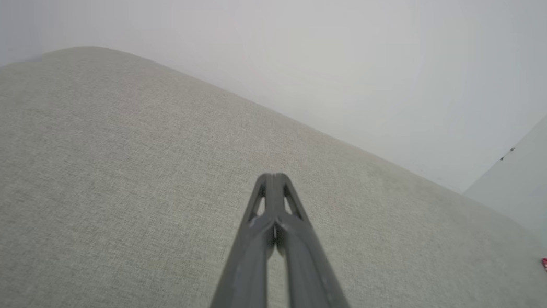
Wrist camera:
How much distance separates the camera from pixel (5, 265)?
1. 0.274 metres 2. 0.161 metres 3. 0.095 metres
2. 0.161 metres
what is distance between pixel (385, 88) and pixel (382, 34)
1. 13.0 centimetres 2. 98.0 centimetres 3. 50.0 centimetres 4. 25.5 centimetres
1. 13.0 centimetres
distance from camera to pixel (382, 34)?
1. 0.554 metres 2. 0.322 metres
1. 0.554 metres
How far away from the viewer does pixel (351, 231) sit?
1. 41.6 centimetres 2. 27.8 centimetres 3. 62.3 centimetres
2. 27.8 centimetres
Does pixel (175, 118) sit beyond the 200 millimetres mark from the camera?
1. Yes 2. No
1. Yes
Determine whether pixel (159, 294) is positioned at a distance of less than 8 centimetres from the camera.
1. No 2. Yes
1. No
